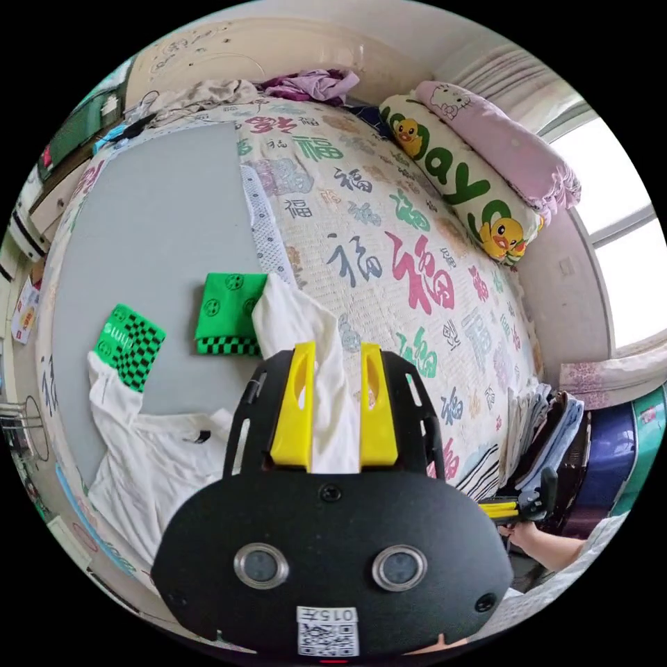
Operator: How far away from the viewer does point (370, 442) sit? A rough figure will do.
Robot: About 7 cm.
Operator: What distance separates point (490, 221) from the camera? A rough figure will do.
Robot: Depth: 49 cm.
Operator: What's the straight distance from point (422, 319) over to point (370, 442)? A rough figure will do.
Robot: About 36 cm, straight-line.
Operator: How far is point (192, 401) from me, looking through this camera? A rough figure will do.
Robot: It's 20 cm away.
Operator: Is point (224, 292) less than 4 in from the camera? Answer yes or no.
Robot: No.
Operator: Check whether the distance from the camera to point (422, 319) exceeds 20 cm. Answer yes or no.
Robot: Yes.
